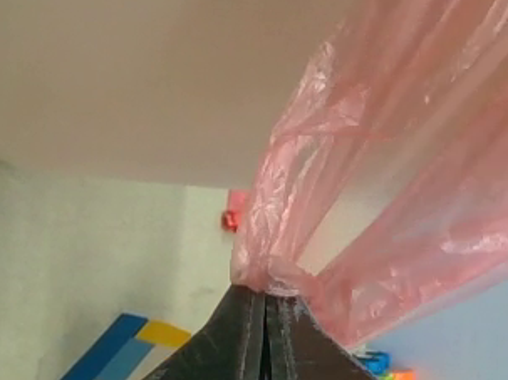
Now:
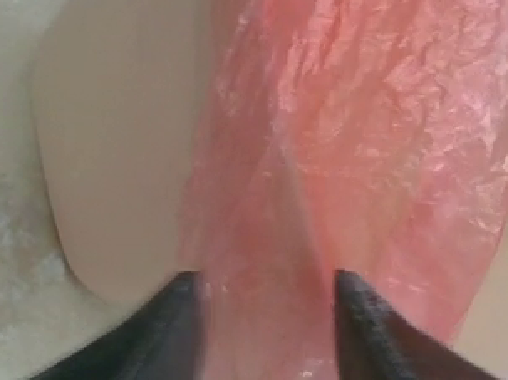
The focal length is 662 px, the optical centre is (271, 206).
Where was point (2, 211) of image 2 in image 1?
out of view
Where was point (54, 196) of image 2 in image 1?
out of view
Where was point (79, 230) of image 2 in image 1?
out of view
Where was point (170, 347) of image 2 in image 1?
on the gripper
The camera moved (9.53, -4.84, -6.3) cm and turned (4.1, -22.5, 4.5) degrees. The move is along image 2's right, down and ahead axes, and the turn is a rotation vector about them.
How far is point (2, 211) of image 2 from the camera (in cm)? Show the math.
Match in image 1: out of view, so can't triangulate
Estimated depth ≈ 37.2 cm
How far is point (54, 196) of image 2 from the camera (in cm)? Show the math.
Match in image 1: out of view, so can't triangulate
Estimated depth ≈ 36.7 cm
